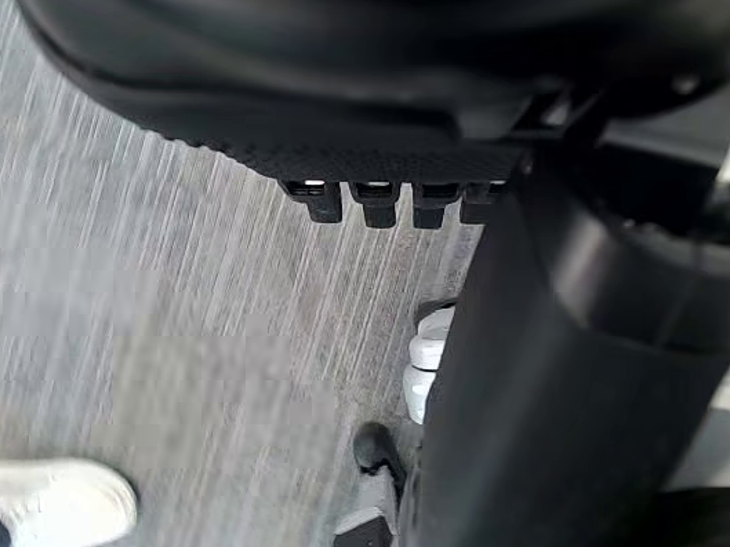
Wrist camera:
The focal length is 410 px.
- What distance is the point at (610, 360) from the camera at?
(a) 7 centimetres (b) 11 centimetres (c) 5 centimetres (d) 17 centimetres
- (c)
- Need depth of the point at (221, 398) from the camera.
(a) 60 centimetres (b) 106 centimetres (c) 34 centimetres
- (a)
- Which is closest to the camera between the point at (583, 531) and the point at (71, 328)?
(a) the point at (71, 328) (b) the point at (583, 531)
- (b)
